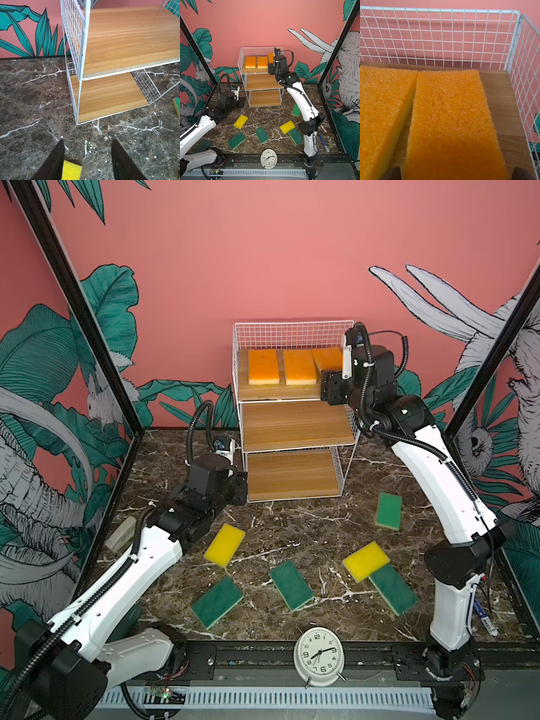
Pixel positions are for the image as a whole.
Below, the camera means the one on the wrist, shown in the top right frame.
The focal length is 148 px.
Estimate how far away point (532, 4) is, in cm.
28.4
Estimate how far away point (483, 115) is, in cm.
12.1
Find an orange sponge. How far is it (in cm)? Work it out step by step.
Pixel: (451, 126)
Edges: (407, 140), (496, 135)
Size in pixels = √((496 - 407)² + (140 - 135)²) = 89 px
Physical size ≈ 6.5 cm
Depth = focal length × physical size / size in pixels = 148 × 6.5 / 89 = 10.8 cm
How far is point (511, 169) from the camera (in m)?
0.115
